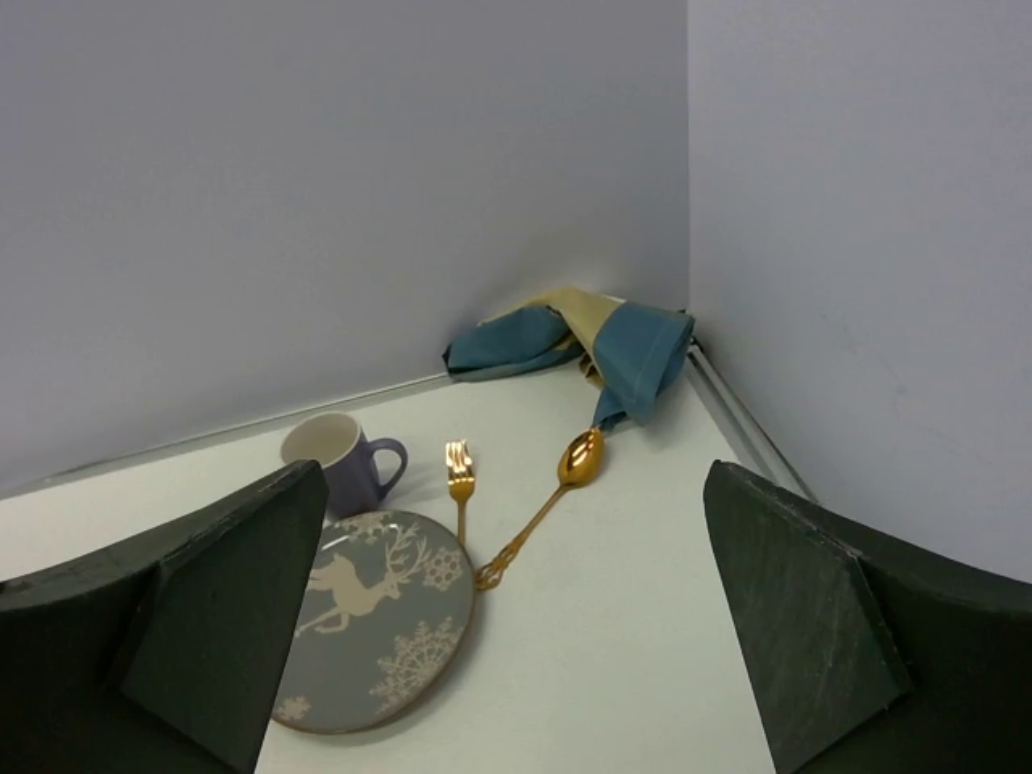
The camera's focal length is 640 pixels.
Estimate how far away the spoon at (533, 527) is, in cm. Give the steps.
Real size ≈ 18.6 cm
Edge pixels: (491, 587), (601, 434)
Size in the image = sqrt((601 - 491)^2 + (587 - 434)^2) = 188 px
Distance = focal length * real size / size in the image = 640 * 18.6 / 188 = 63.3 cm
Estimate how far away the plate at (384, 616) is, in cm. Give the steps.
Real size ≈ 19.8 cm
Edge pixels: (354, 728), (413, 514)
Size in the image = sqrt((413 - 354)^2 + (728 - 514)^2) = 222 px
Distance = focal length * real size / size in the image = 640 * 19.8 / 222 = 57.1 cm
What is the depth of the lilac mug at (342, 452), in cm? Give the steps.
Real size ≈ 11.1 cm
Edge pixels: (312, 418), (382, 498)
Size in the image = sqrt((382 - 312)^2 + (498 - 418)^2) = 106 px
Distance = focal length * real size / size in the image = 640 * 11.1 / 106 = 67.0 cm
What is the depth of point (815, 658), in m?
0.09
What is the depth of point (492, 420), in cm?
73.9
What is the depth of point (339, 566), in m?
0.61
